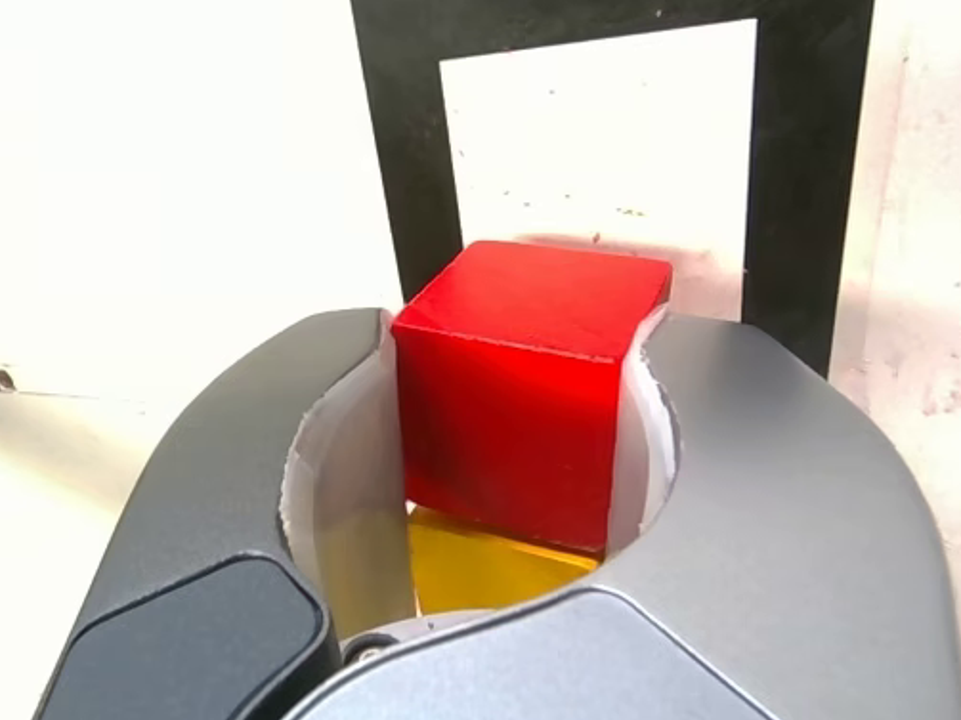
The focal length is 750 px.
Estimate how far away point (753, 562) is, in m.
0.065
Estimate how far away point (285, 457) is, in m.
0.087
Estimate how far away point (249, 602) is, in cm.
7.0
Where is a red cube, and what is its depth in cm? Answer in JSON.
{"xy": [530, 388], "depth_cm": 11.3}
